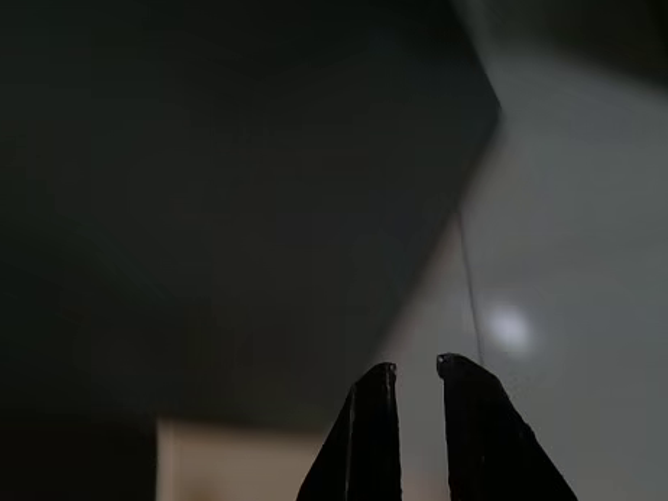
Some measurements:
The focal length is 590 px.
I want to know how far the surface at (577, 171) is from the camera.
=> Roughly 33.1 in from the viewpoint.
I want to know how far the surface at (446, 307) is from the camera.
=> Roughly 34.3 in from the viewpoint.
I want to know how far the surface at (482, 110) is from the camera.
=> Roughly 31.9 in from the viewpoint.
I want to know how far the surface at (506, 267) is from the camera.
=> Roughly 33.4 in from the viewpoint.
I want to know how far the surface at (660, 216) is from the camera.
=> Roughly 31.4 in from the viewpoint.
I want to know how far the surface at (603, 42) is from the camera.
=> Roughly 34.6 in from the viewpoint.
